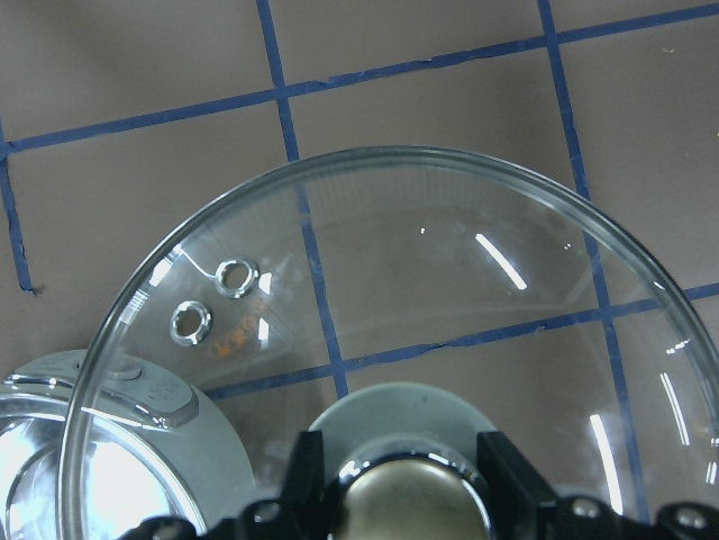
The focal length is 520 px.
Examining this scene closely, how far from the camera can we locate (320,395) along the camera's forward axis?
0.438m

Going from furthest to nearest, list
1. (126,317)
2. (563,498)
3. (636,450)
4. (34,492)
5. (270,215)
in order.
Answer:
(636,450) > (34,492) > (270,215) > (126,317) > (563,498)

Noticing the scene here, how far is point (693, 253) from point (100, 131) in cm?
51.6

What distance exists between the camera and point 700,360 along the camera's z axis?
7.82 inches

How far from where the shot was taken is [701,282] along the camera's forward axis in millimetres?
446

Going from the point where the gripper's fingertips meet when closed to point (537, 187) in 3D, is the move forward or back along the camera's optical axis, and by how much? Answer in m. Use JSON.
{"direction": "forward", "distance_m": 0.048}

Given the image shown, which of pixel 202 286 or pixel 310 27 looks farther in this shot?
pixel 310 27

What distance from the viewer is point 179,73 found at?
0.438 meters

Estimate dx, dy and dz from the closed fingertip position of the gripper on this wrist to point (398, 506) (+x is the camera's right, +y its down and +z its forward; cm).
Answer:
(-0.3, 0.0, -3.0)

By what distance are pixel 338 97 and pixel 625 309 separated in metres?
0.299

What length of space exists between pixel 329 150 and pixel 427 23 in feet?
0.449

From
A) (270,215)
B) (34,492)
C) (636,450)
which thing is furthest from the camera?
(636,450)

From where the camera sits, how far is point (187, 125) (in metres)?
0.438

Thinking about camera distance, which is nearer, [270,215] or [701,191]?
[270,215]

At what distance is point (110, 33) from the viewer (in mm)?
436

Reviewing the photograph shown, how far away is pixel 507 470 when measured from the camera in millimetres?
131

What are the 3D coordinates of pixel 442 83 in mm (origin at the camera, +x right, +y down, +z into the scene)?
(65, -156, 442)

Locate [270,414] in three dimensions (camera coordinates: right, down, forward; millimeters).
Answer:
(-80, 124, 435)

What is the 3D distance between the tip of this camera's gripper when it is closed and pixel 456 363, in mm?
290

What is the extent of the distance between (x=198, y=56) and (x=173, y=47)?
2.2 centimetres

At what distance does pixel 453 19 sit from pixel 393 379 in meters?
0.310

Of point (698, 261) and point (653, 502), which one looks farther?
point (698, 261)

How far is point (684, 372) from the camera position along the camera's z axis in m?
0.203

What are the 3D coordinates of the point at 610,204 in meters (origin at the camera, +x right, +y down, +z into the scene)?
(0.209, -0.053, 0.445)

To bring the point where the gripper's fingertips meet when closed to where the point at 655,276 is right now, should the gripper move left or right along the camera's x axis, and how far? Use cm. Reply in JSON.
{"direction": "right", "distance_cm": 9.9}

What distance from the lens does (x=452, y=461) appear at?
135 mm

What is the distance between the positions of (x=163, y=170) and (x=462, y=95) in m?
0.261
